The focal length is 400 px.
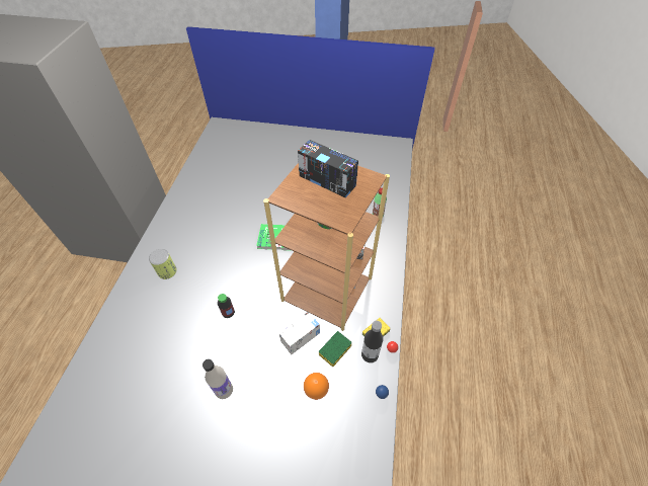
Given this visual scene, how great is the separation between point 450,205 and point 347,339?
1.661 m

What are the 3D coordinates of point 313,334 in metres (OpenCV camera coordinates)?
(-0.037, 0.321, 1.396)

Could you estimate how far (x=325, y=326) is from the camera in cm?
144.9

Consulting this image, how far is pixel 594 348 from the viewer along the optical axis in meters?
2.095

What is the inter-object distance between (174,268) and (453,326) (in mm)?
1471

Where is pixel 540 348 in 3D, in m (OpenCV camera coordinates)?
(1.138, 0.557, 2.095)

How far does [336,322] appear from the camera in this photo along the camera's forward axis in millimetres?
1453

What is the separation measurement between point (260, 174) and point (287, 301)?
28.43 inches

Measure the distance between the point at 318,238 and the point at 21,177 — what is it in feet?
5.390

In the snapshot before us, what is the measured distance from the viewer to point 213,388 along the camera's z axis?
1207mm

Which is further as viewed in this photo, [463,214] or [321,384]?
[463,214]

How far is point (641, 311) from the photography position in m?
2.228

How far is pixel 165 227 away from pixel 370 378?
1072 mm

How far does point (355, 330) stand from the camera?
144.0cm

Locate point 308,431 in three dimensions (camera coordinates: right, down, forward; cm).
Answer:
(-4.9, 58.5, 123.4)

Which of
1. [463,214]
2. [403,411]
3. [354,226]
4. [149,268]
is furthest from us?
[463,214]

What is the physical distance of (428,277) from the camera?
2364mm

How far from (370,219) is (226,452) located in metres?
0.838

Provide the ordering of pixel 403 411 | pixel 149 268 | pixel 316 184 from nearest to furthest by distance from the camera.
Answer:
pixel 316 184 < pixel 149 268 < pixel 403 411

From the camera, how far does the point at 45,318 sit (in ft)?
7.234

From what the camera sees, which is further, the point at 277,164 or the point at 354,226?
the point at 277,164

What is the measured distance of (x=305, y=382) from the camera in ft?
4.156

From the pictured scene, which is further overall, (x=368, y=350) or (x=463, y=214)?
(x=463, y=214)
